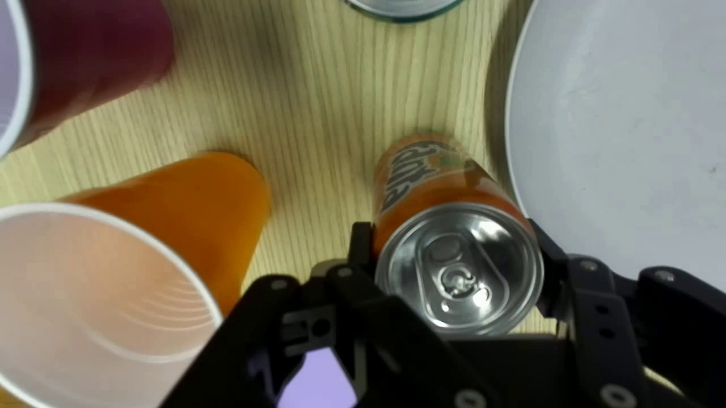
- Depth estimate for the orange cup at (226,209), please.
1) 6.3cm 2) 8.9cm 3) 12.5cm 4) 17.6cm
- 4) 17.6cm
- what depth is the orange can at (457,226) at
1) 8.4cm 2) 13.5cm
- 2) 13.5cm
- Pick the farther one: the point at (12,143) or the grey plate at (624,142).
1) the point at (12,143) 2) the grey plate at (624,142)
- 2) the grey plate at (624,142)
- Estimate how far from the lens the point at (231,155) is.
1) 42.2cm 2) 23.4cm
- 2) 23.4cm
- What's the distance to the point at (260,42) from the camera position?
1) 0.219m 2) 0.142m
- 1) 0.219m
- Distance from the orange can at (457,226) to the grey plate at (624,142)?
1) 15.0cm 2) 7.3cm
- 1) 15.0cm
